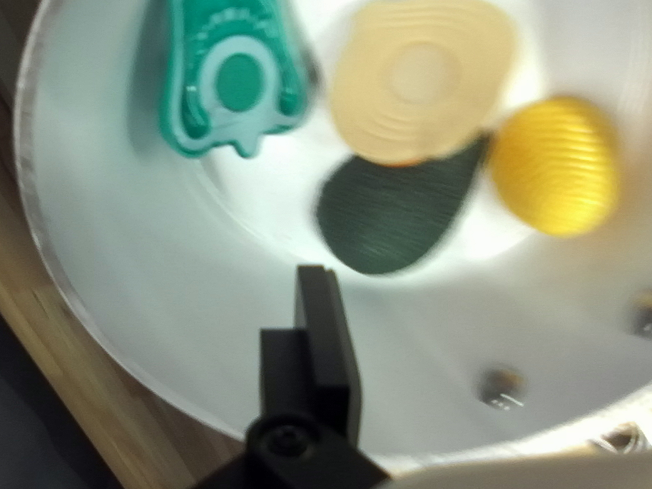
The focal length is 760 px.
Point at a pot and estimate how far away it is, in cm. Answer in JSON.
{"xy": [416, 352], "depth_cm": 26.4}
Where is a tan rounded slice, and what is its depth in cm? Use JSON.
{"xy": [419, 74], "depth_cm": 23.6}
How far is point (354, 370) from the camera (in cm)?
11.4
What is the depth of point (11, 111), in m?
0.368
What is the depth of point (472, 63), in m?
0.232
